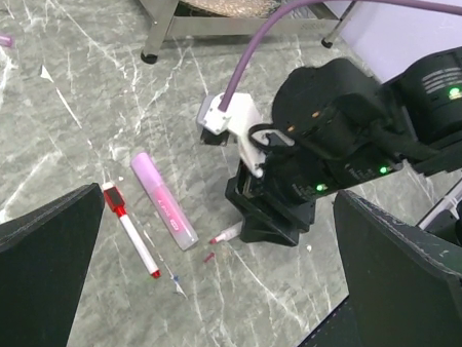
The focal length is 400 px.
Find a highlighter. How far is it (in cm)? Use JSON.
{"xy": [143, 166], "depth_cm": 44.5}
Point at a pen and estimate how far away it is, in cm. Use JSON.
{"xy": [115, 200], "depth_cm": 41.6}
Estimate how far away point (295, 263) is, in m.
0.482
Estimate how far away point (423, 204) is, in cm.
65.2
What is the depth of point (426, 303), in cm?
7.8
